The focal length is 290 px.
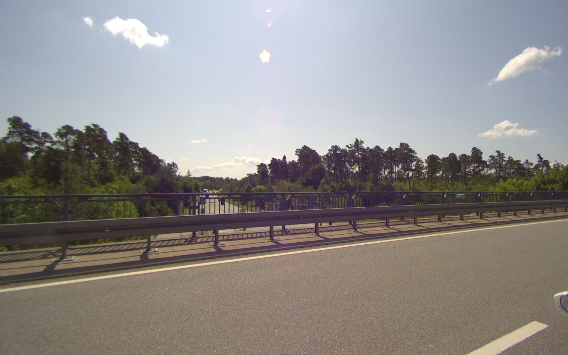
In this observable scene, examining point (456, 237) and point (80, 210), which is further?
point (80, 210)

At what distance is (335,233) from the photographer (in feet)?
24.4

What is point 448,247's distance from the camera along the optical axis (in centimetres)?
649

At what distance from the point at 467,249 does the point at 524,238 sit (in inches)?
111

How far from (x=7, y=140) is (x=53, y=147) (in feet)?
38.0

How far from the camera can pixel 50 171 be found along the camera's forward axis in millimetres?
63201

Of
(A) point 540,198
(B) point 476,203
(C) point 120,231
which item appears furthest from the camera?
(A) point 540,198

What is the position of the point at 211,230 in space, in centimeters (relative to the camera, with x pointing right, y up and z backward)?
(-161, -106, -625)

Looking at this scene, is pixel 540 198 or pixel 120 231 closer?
pixel 120 231

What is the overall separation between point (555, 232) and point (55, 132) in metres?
84.7

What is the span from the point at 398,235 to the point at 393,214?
105 centimetres

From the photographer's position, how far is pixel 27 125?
67.6 meters

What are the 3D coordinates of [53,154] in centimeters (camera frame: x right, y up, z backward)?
(-5076, 523, -6370)

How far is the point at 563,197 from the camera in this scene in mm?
14706

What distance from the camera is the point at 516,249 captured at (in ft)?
21.1

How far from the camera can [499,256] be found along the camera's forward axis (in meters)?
5.80

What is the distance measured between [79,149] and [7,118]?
52.9ft

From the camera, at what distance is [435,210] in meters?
9.65

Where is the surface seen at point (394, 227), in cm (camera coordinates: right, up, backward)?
(317, -136, -850)

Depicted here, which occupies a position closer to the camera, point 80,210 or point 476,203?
point 476,203

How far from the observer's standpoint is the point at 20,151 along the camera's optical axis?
68120 mm

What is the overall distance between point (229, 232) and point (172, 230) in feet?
6.95

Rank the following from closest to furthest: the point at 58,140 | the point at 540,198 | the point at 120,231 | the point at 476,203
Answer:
the point at 120,231 < the point at 476,203 < the point at 540,198 < the point at 58,140
